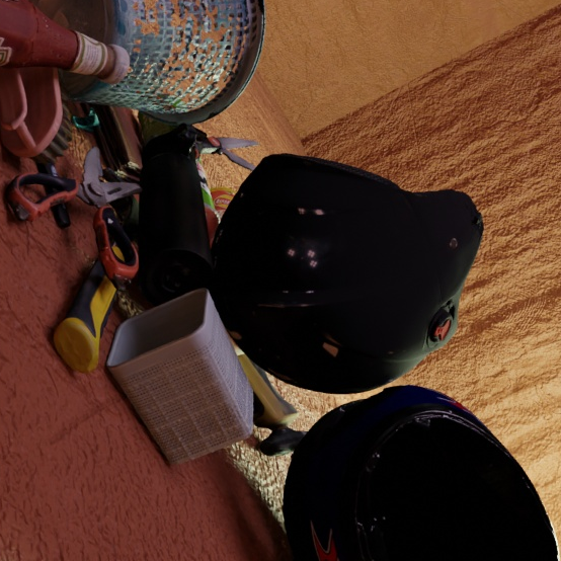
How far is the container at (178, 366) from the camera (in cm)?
79.2
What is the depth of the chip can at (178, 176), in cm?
118.6
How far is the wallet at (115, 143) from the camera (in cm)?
109.0
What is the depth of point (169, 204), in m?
0.882
